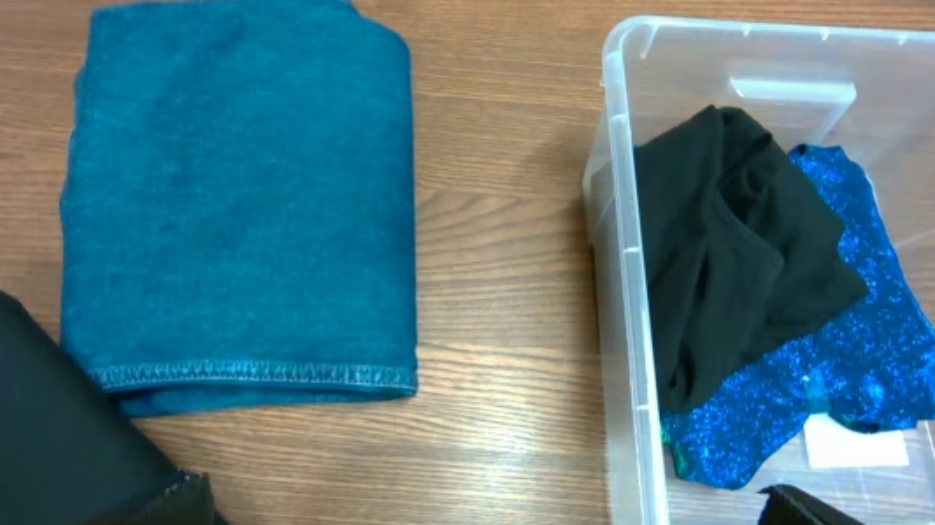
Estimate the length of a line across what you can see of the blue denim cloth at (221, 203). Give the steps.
Real size ≈ 22.2 cm
Edge pixels: (63, 207), (413, 200)
Size in the image = √((413 − 63)² + (207 − 200)²) = 350 px
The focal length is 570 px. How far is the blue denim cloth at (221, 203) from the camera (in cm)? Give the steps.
Depth = focal length × real size / size in the image = 570 × 22.2 / 350 = 36.2 cm
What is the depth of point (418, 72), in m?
0.474
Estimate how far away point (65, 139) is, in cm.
43.1
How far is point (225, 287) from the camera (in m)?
0.346
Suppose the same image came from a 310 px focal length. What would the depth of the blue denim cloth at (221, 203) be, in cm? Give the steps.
Depth = focal length × real size / size in the image = 310 × 22.2 / 350 = 19.7 cm
